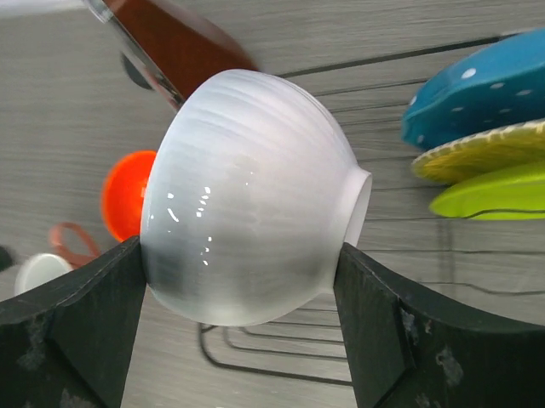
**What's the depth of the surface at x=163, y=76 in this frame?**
It's 343 millimetres away.

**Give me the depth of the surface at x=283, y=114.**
131 millimetres from the camera.

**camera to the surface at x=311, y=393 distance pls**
Its depth is about 391 millimetres.

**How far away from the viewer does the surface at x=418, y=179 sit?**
The depth is 385 millimetres.

